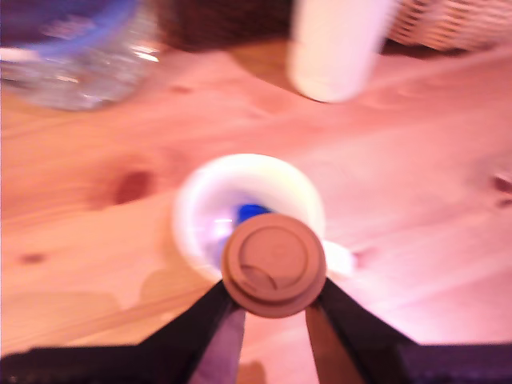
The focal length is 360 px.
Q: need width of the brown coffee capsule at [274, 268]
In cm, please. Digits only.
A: 2.7
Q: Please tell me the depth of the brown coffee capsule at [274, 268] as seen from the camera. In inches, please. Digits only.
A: 3.6
